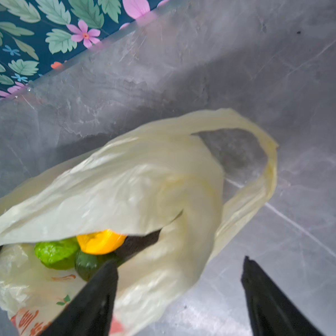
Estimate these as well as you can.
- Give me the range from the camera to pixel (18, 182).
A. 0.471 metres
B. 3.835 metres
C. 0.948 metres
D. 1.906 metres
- A
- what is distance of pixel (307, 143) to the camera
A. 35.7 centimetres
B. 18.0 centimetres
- B
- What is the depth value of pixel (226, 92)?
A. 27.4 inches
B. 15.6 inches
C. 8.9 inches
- C
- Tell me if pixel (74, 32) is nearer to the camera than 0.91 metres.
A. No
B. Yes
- B
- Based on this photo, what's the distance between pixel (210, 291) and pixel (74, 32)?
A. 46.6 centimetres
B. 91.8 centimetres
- A
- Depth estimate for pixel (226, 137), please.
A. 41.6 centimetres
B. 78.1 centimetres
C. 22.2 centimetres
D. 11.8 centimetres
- C
